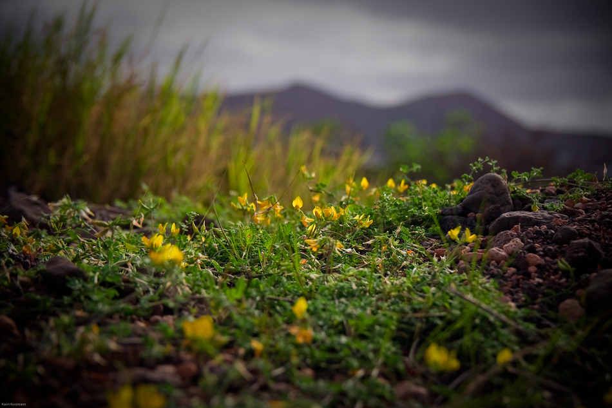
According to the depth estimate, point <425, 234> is 72.8 centimetres from the camera.
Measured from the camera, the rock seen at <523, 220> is 67.9 centimetres away.
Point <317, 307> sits 53.0 centimetres from the camera.
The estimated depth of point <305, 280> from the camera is 58.7 centimetres.
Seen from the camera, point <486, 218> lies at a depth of 71.4 centimetres.
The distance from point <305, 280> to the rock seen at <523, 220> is 35.5 centimetres.
